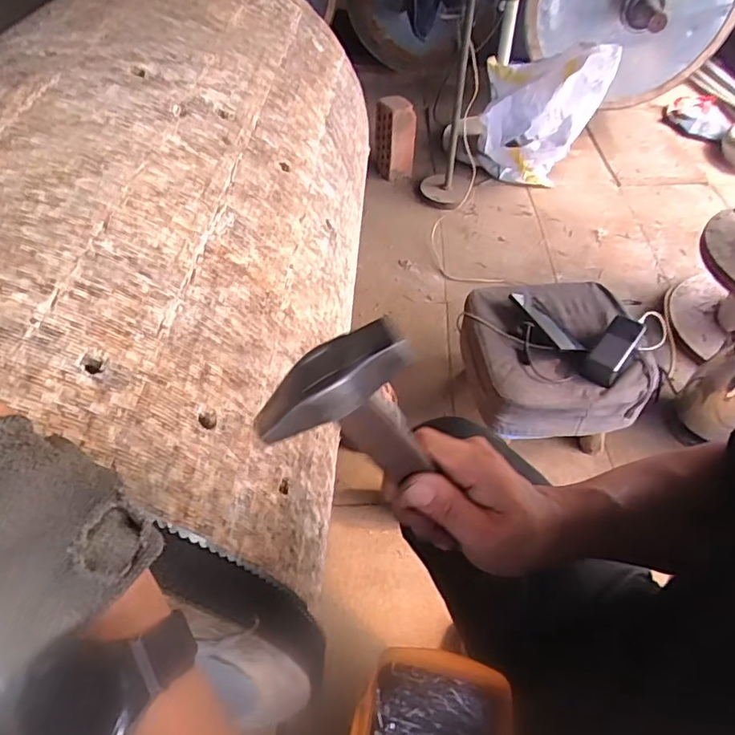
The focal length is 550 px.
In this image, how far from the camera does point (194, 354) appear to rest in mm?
408

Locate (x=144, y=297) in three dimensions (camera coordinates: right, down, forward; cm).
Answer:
(-16.3, -5.1, 40.2)

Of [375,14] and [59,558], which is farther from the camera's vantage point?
[375,14]

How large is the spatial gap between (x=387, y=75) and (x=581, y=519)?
1.943 meters

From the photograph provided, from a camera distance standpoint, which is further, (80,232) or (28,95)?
(28,95)

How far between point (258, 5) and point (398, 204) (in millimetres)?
822

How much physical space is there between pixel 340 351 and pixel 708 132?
2.104 metres

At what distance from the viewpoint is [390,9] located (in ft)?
5.238

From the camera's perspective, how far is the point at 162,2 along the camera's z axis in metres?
0.680

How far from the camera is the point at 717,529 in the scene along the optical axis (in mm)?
420

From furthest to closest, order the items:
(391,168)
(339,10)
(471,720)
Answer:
(339,10)
(391,168)
(471,720)

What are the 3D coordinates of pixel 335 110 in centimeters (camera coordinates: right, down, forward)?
(-4.9, -38.5, 82.1)

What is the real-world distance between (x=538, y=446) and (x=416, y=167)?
39.78 inches

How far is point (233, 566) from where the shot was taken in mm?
361

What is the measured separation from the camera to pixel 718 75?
186.6 centimetres

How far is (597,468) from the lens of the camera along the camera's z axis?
41.45 inches

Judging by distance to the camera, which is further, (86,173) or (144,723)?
(86,173)

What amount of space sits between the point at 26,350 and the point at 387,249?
1.184 m

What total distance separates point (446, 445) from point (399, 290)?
104.4 cm

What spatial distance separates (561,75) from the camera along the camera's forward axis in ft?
4.868

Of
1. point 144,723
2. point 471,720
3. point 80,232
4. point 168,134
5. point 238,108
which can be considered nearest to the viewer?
point 144,723

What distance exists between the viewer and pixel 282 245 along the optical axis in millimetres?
561

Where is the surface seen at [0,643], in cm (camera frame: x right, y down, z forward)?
(-14.8, 11.2, 22.1)
